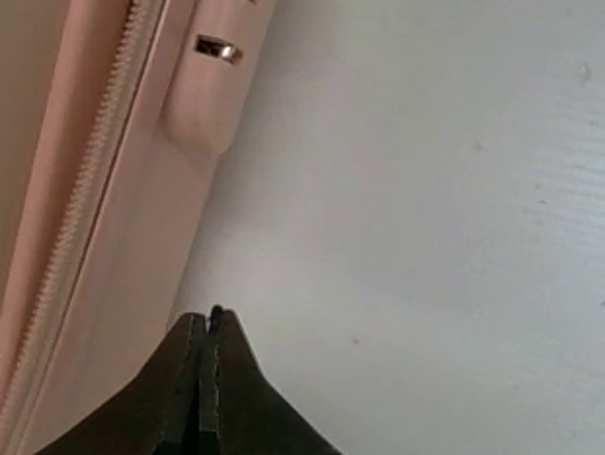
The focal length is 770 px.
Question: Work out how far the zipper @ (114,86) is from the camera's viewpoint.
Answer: 18.2cm

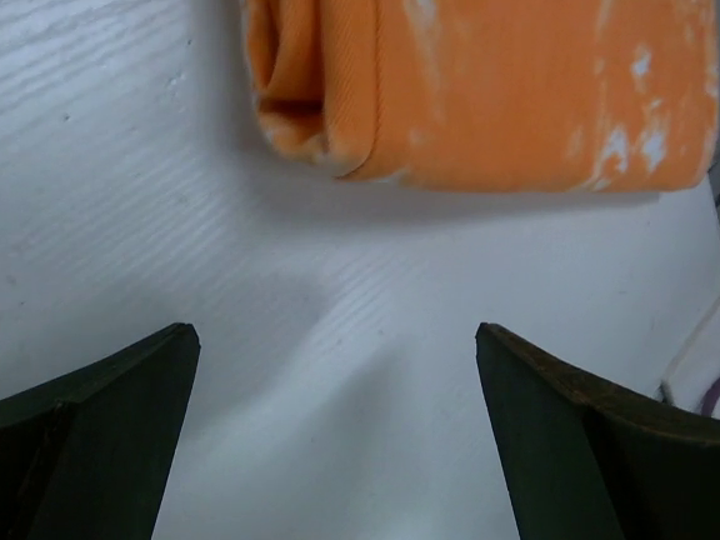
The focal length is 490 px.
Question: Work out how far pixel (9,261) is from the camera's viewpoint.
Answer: 12.7cm

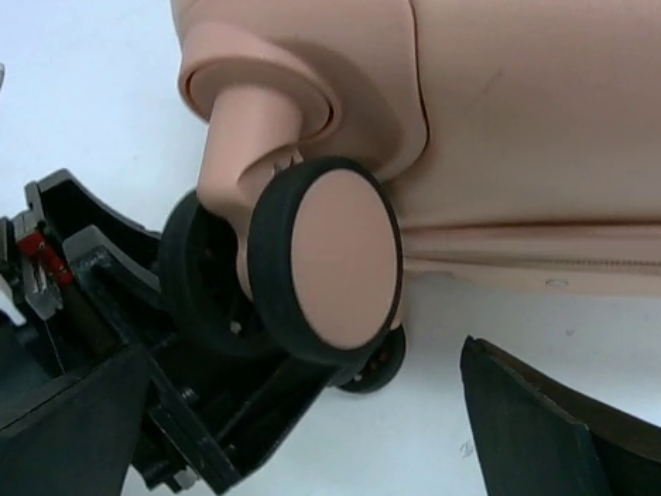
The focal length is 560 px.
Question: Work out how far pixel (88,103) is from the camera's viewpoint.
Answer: 46.0cm

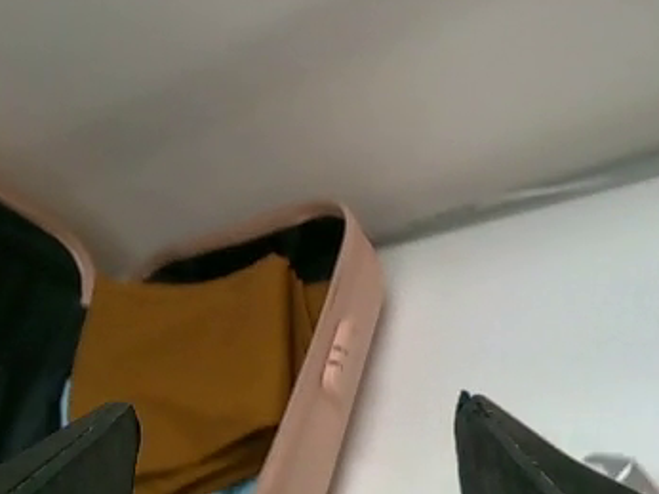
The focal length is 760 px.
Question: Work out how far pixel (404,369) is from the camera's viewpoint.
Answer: 72.8cm

